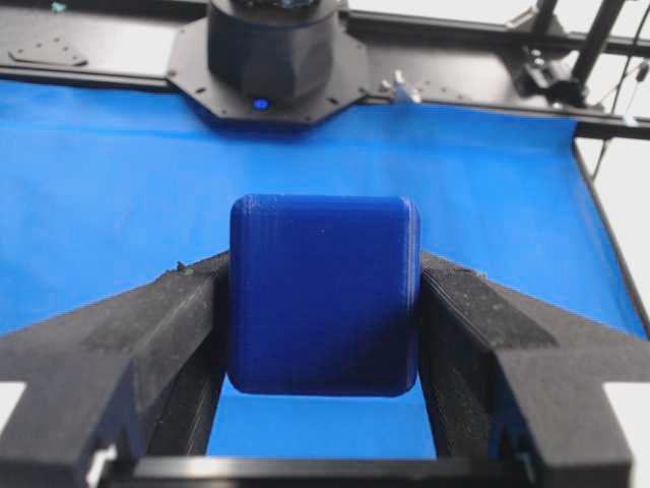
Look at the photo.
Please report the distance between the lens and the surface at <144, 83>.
Around 62.3 cm.
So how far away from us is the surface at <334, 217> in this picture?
I'd estimate 13.0 cm.
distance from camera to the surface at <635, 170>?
Depth: 64.0 cm.
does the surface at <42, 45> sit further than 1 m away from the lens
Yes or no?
no
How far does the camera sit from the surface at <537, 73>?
Maybe 73.2 cm.
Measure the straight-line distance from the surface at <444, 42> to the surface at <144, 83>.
35.9 cm
